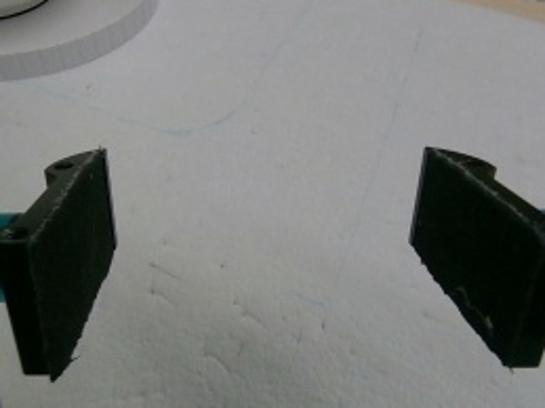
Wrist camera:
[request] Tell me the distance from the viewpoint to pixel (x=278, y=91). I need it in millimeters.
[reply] About 239 millimeters
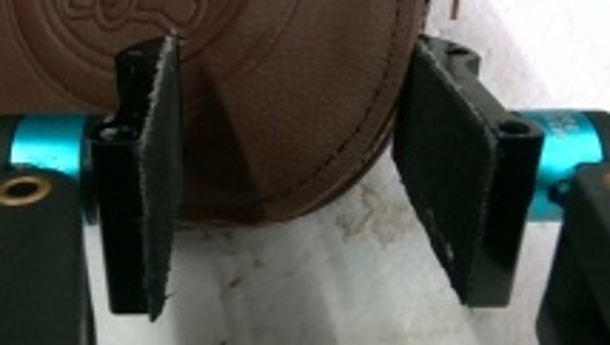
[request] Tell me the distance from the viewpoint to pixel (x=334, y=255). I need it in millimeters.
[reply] About 123 millimeters
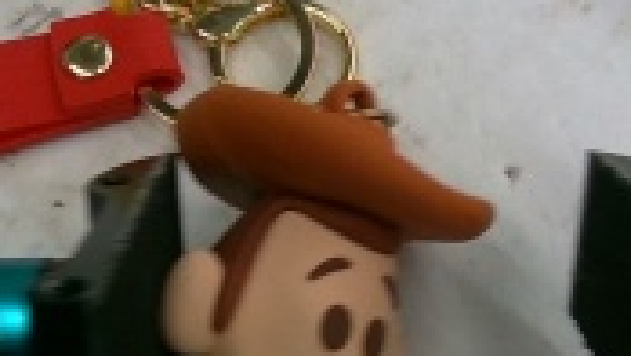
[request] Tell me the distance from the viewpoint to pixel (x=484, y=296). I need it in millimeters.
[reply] About 111 millimeters
